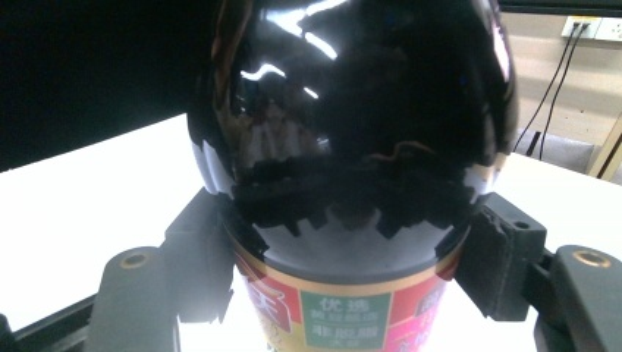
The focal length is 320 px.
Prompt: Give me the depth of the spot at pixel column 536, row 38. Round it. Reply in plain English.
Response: The scene depth at the spot at pixel column 536, row 38 is 111 cm.

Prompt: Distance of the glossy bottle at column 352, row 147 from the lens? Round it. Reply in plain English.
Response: The depth of the glossy bottle at column 352, row 147 is 5 cm.

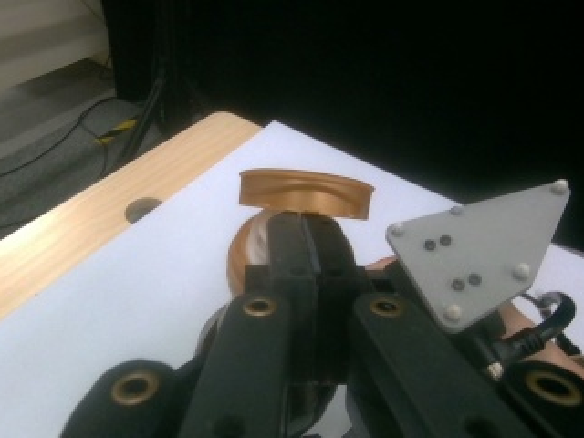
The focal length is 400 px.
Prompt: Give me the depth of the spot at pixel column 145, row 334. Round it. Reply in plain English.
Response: The scene depth at the spot at pixel column 145, row 334 is 34 cm.

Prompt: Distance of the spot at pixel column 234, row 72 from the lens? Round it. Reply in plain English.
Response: The depth of the spot at pixel column 234, row 72 is 121 cm.

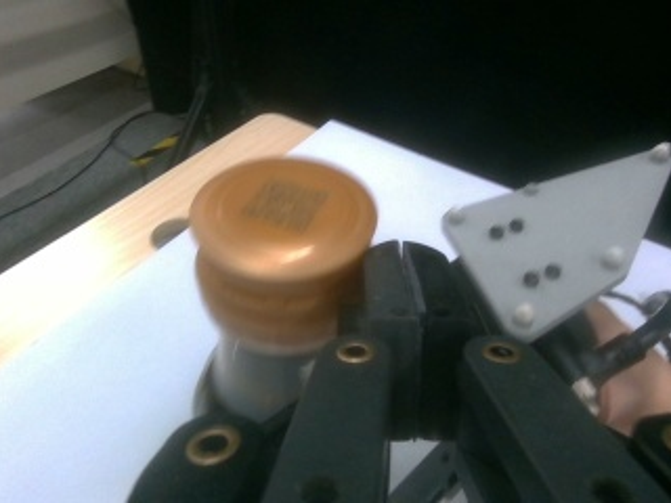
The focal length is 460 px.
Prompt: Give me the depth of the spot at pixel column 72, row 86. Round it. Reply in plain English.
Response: The scene depth at the spot at pixel column 72, row 86 is 194 cm.

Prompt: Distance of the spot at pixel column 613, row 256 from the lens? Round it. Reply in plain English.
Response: The depth of the spot at pixel column 613, row 256 is 12 cm.

